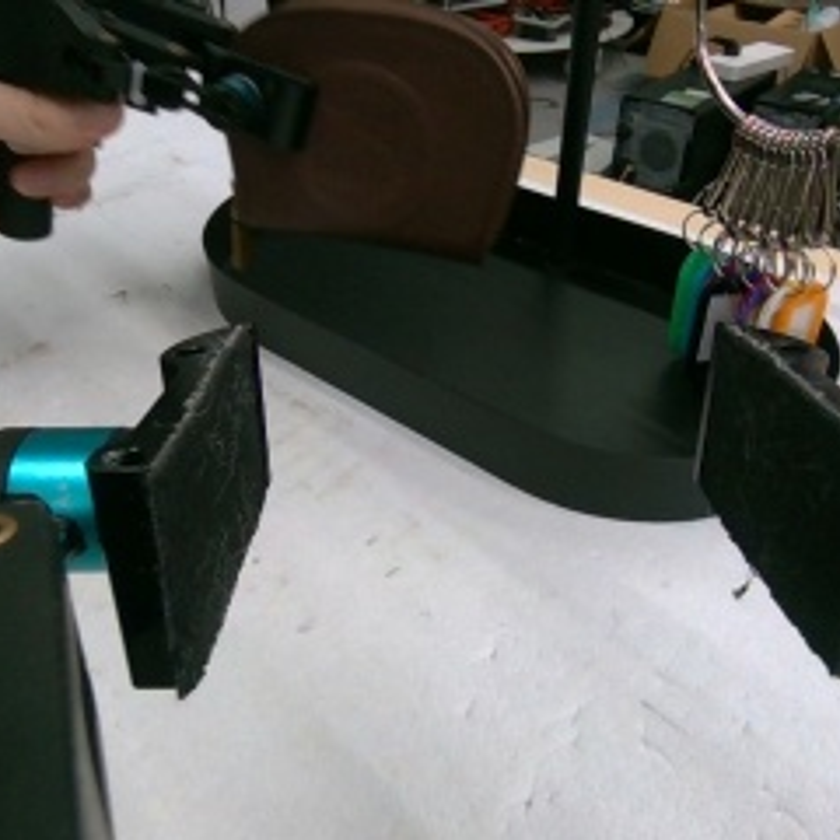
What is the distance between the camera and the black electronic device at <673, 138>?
Estimated at 149.6 cm.

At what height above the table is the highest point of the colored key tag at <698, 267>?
Its top is 5.5 cm up.

